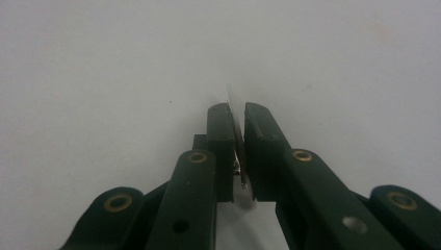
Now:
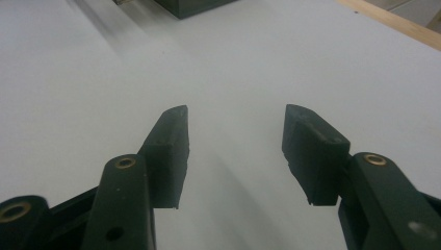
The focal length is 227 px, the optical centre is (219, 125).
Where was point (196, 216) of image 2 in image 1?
[113, 64]
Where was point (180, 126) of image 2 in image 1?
on the gripper
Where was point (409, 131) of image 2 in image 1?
[357, 25]
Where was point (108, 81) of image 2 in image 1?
out of view
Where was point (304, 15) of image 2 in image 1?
out of view
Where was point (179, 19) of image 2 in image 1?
out of view
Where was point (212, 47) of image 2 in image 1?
out of view
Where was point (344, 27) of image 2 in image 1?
out of view
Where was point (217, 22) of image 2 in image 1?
out of view
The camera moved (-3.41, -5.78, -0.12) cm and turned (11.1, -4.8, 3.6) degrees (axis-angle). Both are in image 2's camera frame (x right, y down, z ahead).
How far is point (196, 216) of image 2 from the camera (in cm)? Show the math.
Match in image 1: (113, 64)
Lens distortion: small
Without the rotation = (113, 64) rotated by (-11.1, 4.8, -3.6) degrees = (136, 116)
Shift in y = 116 - 216 = -100 px
Pixels from centre = 116 - 125 = -9 px
Depth = (focal length * move down - pixels from centre * move ahead) / shift = (227 * (-5.78) - (-9) * (-0.12)) / (-100) = (-1312.06 - 1.08) / (-100) = -1313.14 / (-100) = 13.1 cm
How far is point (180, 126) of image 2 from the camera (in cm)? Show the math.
Match in image 1: it moves with the camera, so can't triangulate
Estimated depth ~ 8.9 cm
